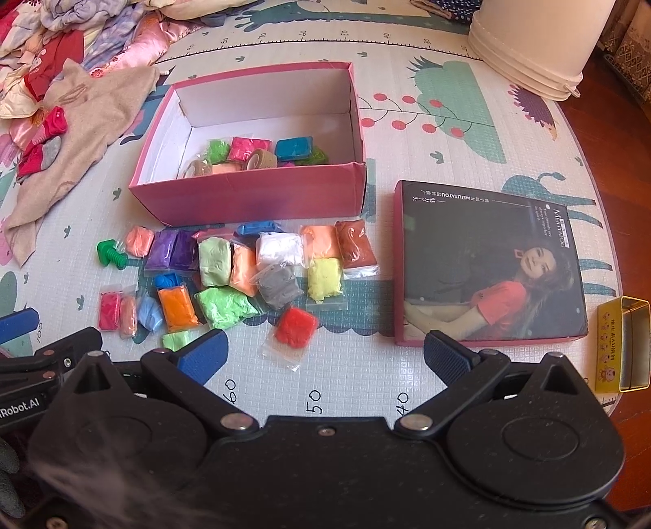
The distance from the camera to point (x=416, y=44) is 56.1 cm.
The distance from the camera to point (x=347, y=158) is 42.8 cm.
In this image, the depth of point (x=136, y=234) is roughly 39.0 cm.
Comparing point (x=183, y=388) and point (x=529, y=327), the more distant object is point (x=529, y=327).
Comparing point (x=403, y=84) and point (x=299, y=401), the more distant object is point (x=403, y=84).
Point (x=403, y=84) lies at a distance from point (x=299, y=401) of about 56.2 cm.
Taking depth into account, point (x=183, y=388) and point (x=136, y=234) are 41.4 cm apart.
